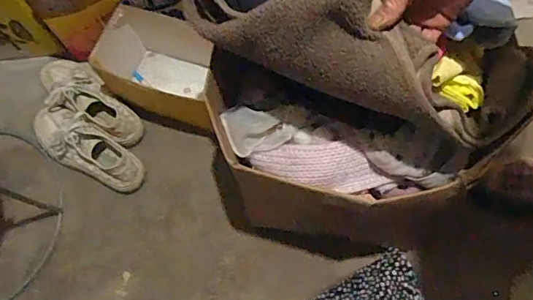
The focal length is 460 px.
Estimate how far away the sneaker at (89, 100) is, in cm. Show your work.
Edge pixels: (40, 71), (143, 126)
Actual size across the line of sight ≈ 21.7 cm
Size in pixels = √((143 - 40)² + (126 - 71)²) = 117 px
Distance = focal length × actual size / size in pixels = 460 × 21.7 / 117 = 85.3 cm
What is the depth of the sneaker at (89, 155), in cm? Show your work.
Edge pixels: (38, 111), (136, 190)
Actual size across the line of sight ≈ 22.6 cm
Size in pixels = √((136 - 38)² + (190 - 111)²) = 126 px
Distance = focal length × actual size / size in pixels = 460 × 22.6 / 126 = 82.5 cm
